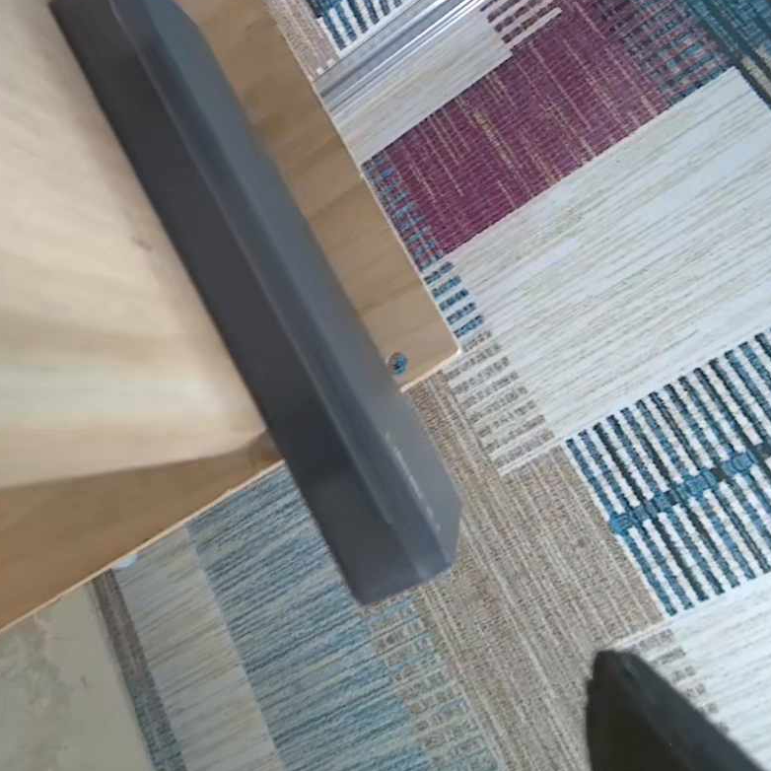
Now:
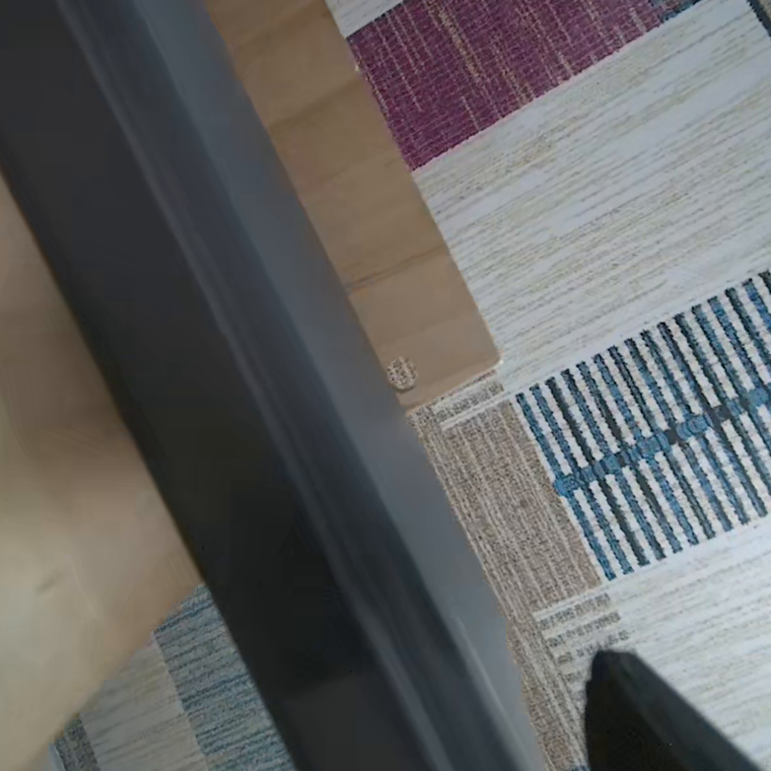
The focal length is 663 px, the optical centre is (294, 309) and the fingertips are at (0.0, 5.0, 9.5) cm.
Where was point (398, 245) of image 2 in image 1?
[392, 280]
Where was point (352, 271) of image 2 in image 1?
[362, 300]
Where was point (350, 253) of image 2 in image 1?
[360, 289]
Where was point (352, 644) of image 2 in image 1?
[345, 462]
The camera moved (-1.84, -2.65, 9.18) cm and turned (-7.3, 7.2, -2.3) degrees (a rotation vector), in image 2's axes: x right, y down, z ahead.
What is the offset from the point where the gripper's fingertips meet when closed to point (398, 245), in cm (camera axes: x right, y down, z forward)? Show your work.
Match in image 1: (392, 280)
Lens distortion: small
With the camera's turn undone = (392, 280) rotated by (7.3, -7.2, 2.3) degrees = (311, 197)
Parallax in x = 311 - 398 = -87 px
Pixels from centre = 311 - 294 = 17 px
Depth = (focal length * move right - pixels from centre * move ahead) / parallax = (663 * (-1.84) - 17 * 9.18) / (-87) = (-1219.92 - 156.06) / (-87) = -1375.98 / (-87) = 15.8 cm
Right of the camera = (x - centre x) * depth / focal length = (398 - 294) * 15.8 / 663 = 2.5 cm
Down from the camera = (y - centre y) * depth / focal length = (245 - 309) * 15.8 / 663 = -1.5 cm
From the fingertips = (right, down, depth) - fingertips = (2.5, -1.5, 15.8) - (0.0, 5.0, 9.5) = (2.5, -6.5, 6.3) cm
Would the fingertips close on that exact spot? no
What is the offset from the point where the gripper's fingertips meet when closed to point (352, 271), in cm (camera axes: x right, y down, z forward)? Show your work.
Match in image 1: (362, 300)
Lens distortion: small
With the camera's turn undone = (362, 300) rotated by (7.3, -7.2, 2.3) degrees = (281, 216)
Parallax in x = 281 - 352 = -71 px
Pixels from centre = 281 - 294 = -13 px
Depth = (focal length * move right - pixels from centre * move ahead) / parallax = (663 * (-1.84) - (-13) * 9.18) / (-71) = (-1219.92 - (-119.34)) / (-71) = -1100.58 / (-71) = 15.5 cm
Right of the camera = (x - centre x) * depth / focal length = (352 - 294) * 15.5 / 663 = 1.4 cm
Down from the camera = (y - centre y) * depth / focal length = (271 - 309) * 15.5 / 663 = -0.9 cm
From the fingertips = (right, down, depth) - fingertips = (1.4, -0.9, 15.5) - (0.0, 5.0, 9.5) = (1.4, -5.9, 6.0) cm
Would the fingertips close on that exact spot? no
